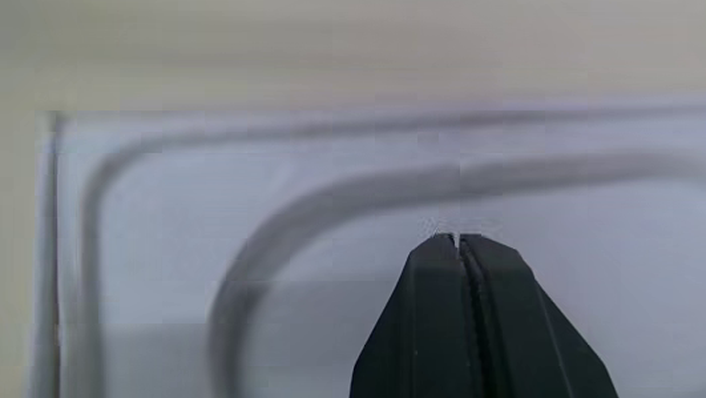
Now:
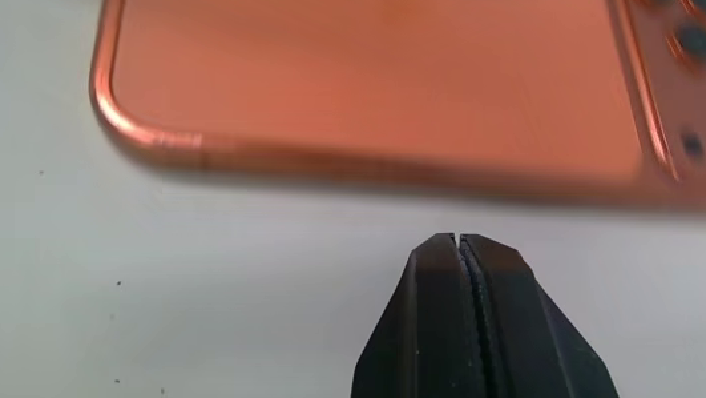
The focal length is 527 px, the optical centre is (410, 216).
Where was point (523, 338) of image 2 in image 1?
on the gripper
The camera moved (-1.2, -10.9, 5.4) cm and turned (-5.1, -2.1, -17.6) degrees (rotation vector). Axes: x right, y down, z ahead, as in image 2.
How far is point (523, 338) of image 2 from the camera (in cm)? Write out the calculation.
Same point in image 1: it moves with the camera, so can't triangulate
Estimated depth: about 6.5 cm
